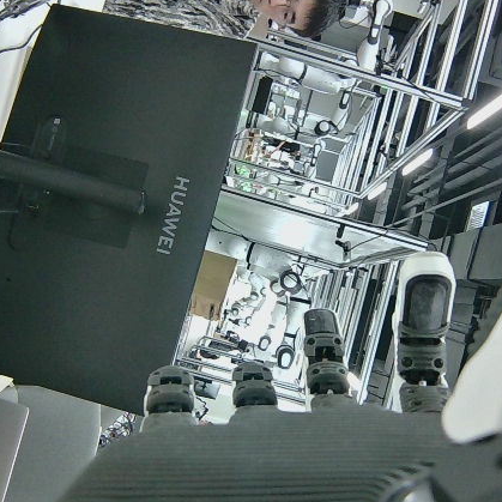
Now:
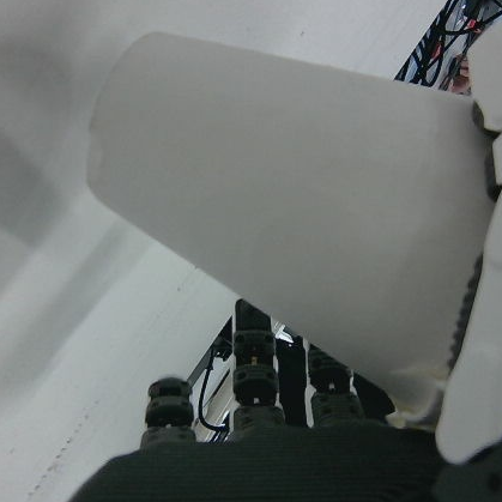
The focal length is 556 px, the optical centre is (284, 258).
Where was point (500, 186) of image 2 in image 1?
on the gripper
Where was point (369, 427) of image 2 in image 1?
on the gripper
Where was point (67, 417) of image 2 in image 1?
out of view
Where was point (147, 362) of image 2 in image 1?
out of view
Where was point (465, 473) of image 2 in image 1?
on the gripper
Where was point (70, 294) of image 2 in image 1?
out of view
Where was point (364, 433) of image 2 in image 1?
on the gripper
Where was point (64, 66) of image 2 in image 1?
out of view
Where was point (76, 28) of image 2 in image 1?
out of view
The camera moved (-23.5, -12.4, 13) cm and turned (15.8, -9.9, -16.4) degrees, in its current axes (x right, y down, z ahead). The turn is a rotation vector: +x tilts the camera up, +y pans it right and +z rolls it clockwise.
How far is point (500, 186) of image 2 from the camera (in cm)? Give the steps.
Match in image 1: it moves with the camera, so can't triangulate
Estimated depth ≈ 8.9 cm
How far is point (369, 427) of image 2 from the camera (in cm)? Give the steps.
Match in image 1: it moves with the camera, so can't triangulate
Estimated depth ≈ 10.2 cm
